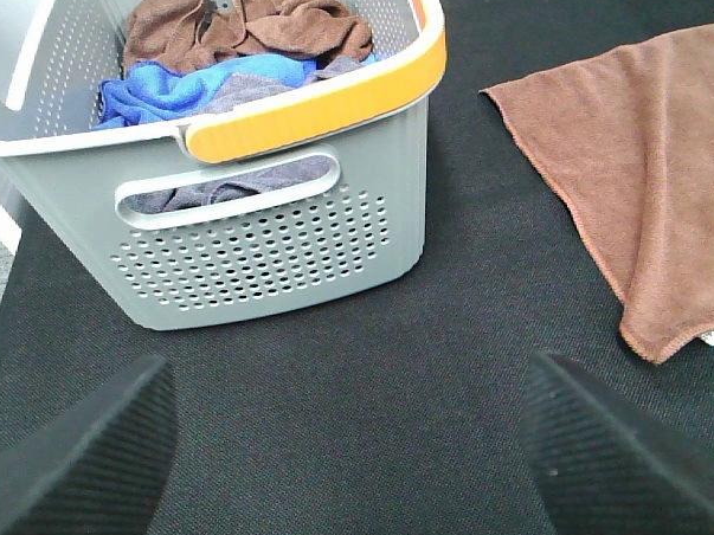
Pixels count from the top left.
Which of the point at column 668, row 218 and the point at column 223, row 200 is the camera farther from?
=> point at column 668, row 218
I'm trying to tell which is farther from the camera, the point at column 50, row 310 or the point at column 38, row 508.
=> point at column 50, row 310
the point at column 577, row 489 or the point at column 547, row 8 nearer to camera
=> point at column 577, row 489
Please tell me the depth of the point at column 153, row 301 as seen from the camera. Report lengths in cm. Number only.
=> 39.3
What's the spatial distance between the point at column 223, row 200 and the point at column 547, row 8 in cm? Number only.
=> 47.7
